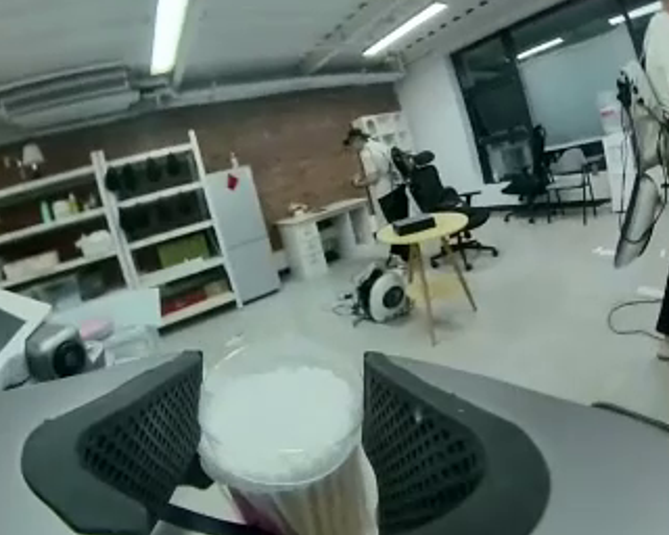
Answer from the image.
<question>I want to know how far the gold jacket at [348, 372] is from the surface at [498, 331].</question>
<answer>Not in view.</answer>
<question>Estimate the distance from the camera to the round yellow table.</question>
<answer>About 1.89 metres.</answer>
